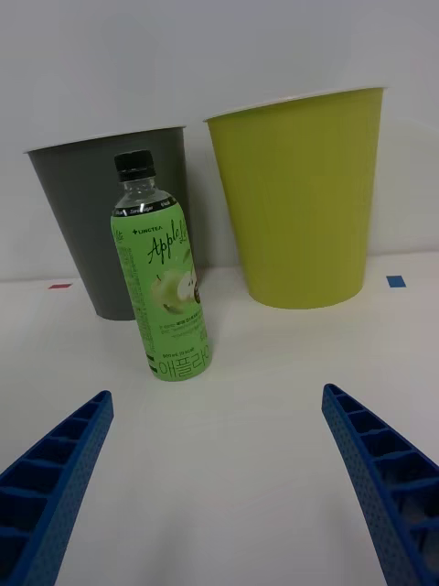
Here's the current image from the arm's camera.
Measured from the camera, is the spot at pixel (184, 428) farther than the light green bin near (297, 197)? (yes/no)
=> no
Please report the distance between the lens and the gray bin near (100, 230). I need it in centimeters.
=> 42.9 centimeters
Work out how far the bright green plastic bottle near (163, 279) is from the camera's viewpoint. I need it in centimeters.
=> 30.1 centimeters
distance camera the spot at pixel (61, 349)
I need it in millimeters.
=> 447 millimeters
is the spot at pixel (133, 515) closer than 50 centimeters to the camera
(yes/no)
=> yes
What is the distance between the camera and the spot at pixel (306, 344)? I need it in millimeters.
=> 373 millimeters
